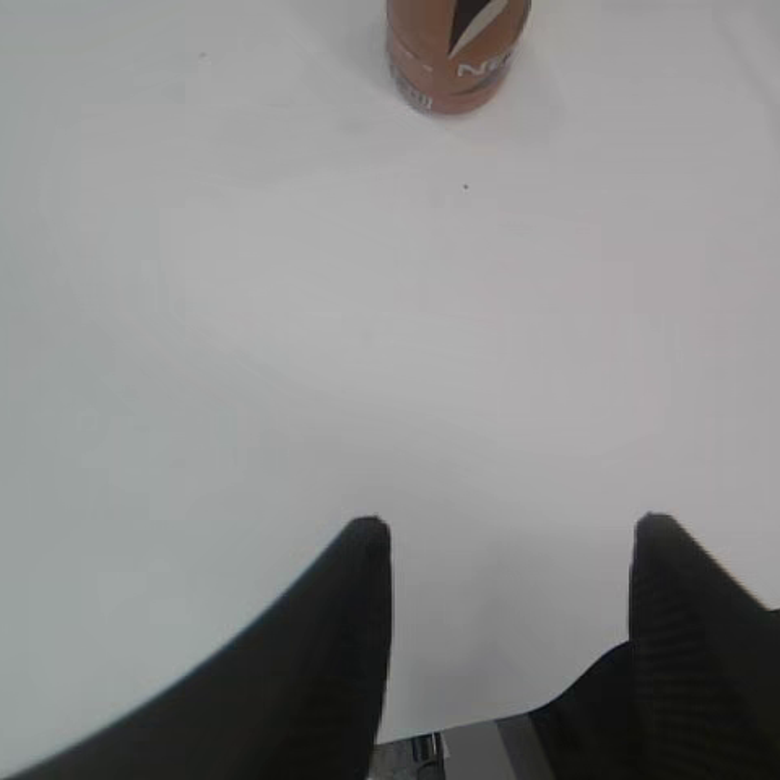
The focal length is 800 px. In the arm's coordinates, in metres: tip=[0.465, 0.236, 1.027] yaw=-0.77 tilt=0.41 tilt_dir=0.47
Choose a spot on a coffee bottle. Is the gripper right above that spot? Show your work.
Coffee bottle: at (452, 47)
Going straight down, the gripper lands at: (428, 441)
Offset right in the image: about 0.004 m
Offset up in the image: about 0.156 m
Image right, in the arm's axes = (cos(yaw), sin(yaw)) = (cos(-0.77), sin(-0.77)) = (0.718, -0.696)
Image up, in the arm's axes = (-sin(yaw), cos(yaw)) = (0.696, 0.718)
Move = offset right * image right + offset up * image up = 0.004 * (0.718, -0.696) + 0.156 * (0.696, 0.718) = (0.111, 0.109) m
New position = tip + move = (0.465, 0.236) + (0.111, 0.109) = (0.576, 0.345) m
Length of the move = sqrt(0.111^2 + 0.109^2) = 0.156 m
Lined up (within 0.02 m)? 0.156 >= 0.02, so no
